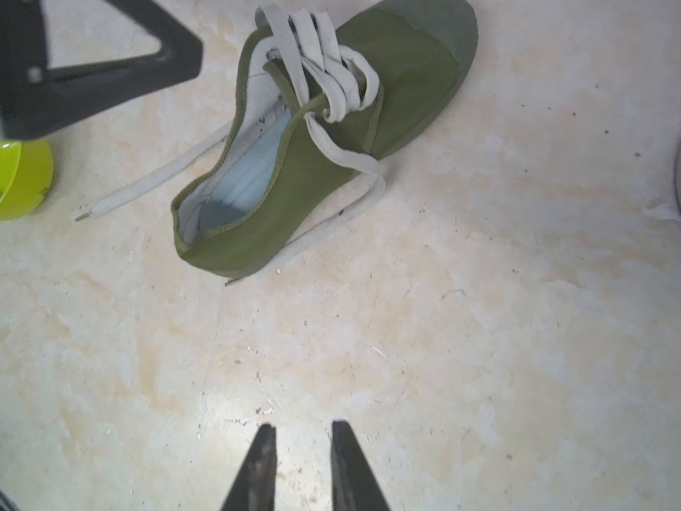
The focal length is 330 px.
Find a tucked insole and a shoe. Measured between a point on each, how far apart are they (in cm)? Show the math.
Tucked insole: pixel (233, 201), depth ≈ 26.0 cm
Shoe: pixel (338, 94), depth ≈ 19.0 cm
Offset in the image plane ≈ 9.1 cm
Depth offset = 26.0 - 19.0 = 7.0 cm
Total distance = √(offset in the image plane² + depth offset²) = √(9.1² + 7.0²) = 11.5 cm
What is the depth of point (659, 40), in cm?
22.7
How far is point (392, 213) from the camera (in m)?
0.257
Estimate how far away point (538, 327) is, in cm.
22.4
